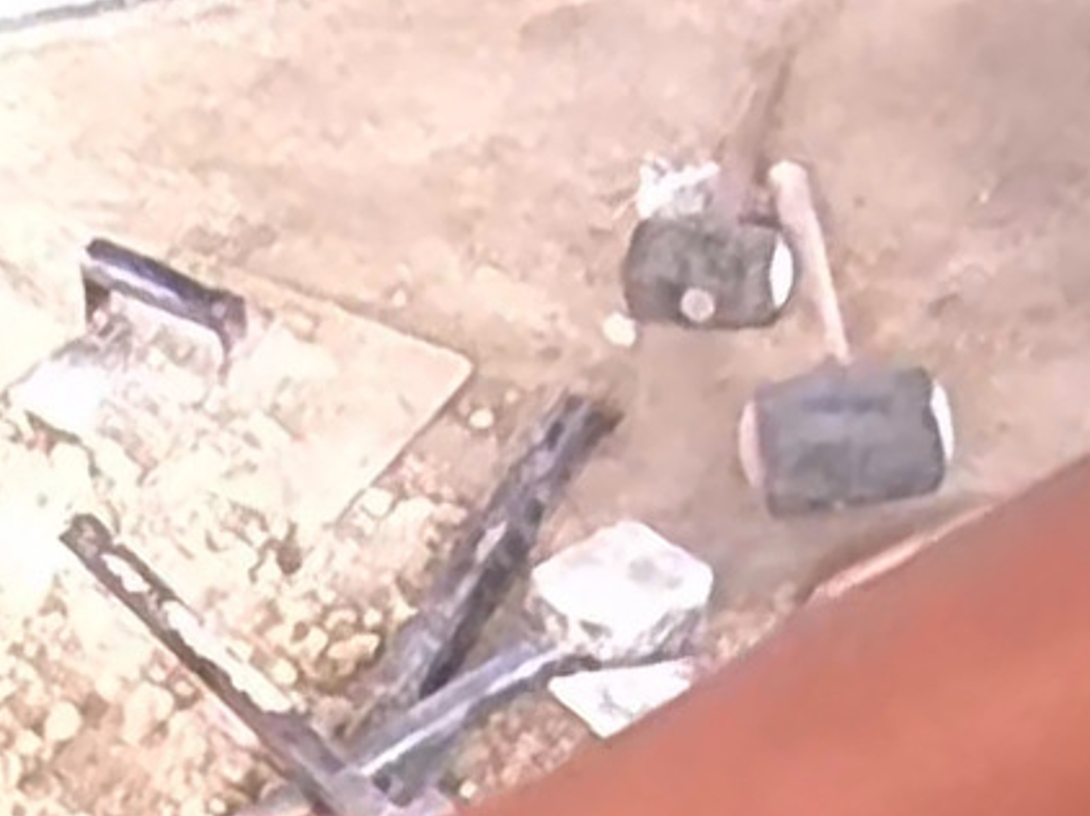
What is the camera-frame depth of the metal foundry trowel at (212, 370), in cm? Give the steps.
Opposite edges: (77, 265), (462, 388)
True size parallel to the image plane ≈ 22.5 cm
Size in pixels = sqrt((462 - 77)^2 + (388 - 265)^2) = 404 px
Focal length ≈ 1930 px
Distance = focal length * true size / size in pixels = 1930 * 22.5 / 404 = 107.5 cm
